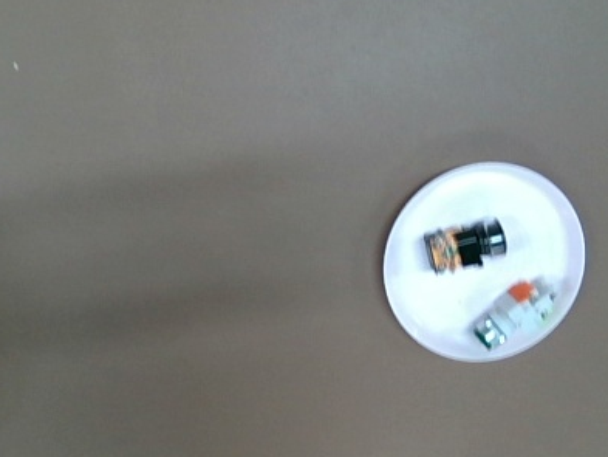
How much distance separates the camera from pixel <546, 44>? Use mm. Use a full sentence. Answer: Looking through the camera, pixel <546, 44> is about 518 millimeters away.
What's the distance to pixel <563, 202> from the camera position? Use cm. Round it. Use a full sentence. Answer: From where the picture was taken, pixel <563, 202> is about 53 centimeters away.
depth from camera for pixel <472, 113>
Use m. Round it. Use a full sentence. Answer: Pixel <472, 113> is at a depth of 0.53 meters.
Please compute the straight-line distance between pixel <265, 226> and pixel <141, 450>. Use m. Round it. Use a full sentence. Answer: The estimated distance from pixel <141, 450> to pixel <265, 226> is 0.26 meters.
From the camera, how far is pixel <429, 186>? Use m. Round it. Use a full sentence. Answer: From where the picture was taken, pixel <429, 186> is about 0.53 meters away.
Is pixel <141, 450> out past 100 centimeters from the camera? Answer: No
